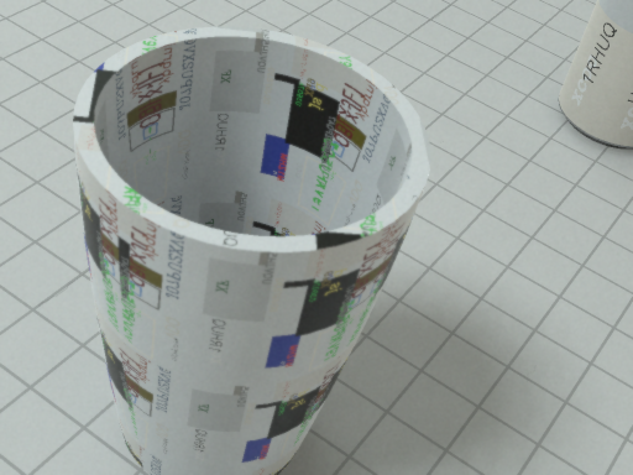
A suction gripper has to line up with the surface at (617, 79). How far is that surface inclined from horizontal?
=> Around 90°
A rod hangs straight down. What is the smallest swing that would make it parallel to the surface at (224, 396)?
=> Around 7°
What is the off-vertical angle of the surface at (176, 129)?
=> Around 5°
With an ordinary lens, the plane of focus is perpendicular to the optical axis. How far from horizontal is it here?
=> Around 47°
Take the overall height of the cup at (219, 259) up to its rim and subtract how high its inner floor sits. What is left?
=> Around 4.5 in
